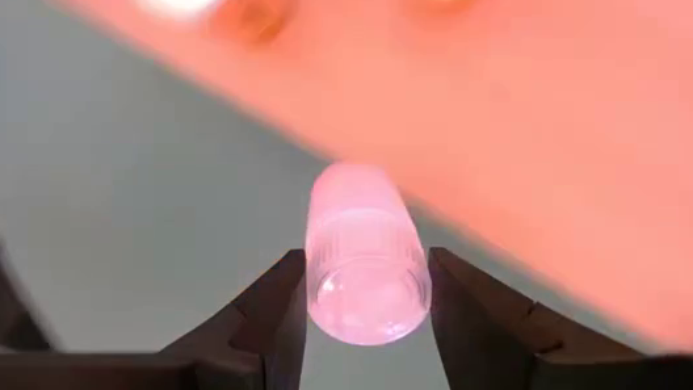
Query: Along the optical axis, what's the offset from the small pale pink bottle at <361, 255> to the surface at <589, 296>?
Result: 0.096 metres.
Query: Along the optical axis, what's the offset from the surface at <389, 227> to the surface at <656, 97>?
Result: 0.072 metres.
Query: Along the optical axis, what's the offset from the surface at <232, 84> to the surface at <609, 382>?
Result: -0.168 metres.
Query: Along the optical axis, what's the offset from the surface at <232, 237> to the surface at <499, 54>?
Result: -0.184 metres.
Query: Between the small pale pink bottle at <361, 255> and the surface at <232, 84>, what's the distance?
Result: About 0.148 metres apart.
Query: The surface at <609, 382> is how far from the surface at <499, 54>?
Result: About 0.169 metres, straight-line.
